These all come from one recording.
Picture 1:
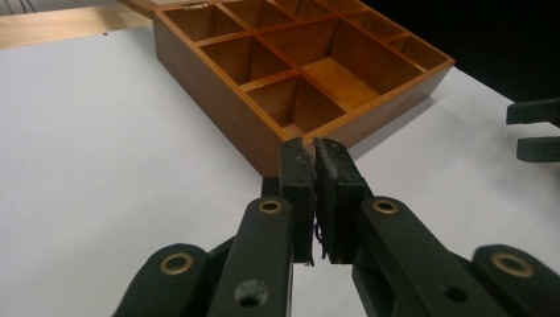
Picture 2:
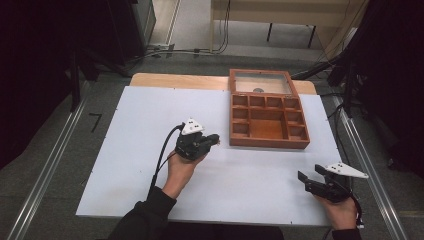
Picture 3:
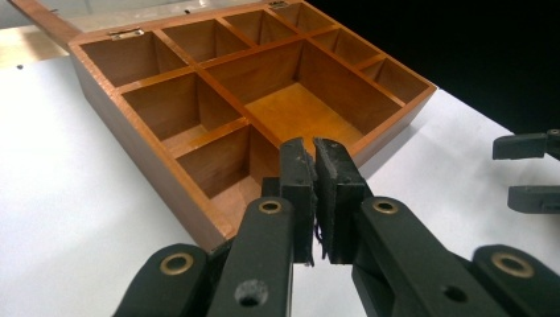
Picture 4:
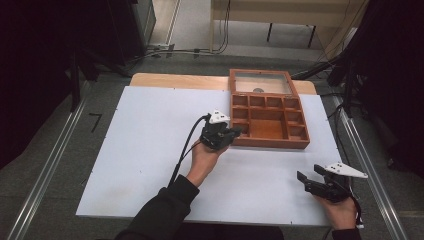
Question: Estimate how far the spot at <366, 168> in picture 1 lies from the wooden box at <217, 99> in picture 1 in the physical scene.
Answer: 14.2 cm

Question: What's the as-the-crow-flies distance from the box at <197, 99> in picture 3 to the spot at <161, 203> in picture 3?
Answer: 8.8 cm

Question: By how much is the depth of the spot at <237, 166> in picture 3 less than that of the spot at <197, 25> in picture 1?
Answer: 7.7 cm

